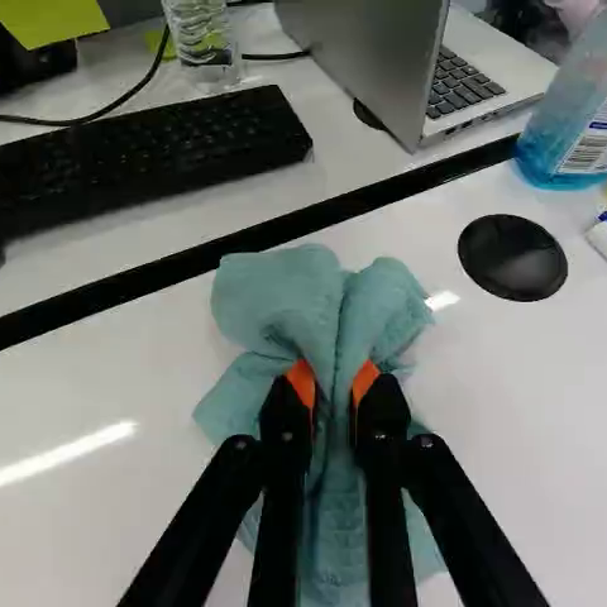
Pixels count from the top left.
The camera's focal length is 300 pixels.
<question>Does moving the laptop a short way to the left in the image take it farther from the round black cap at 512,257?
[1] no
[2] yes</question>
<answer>[2] yes</answer>
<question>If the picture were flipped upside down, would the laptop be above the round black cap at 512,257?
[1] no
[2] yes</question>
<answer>[1] no</answer>
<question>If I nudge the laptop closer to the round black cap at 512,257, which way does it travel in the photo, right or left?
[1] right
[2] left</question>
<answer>[1] right</answer>
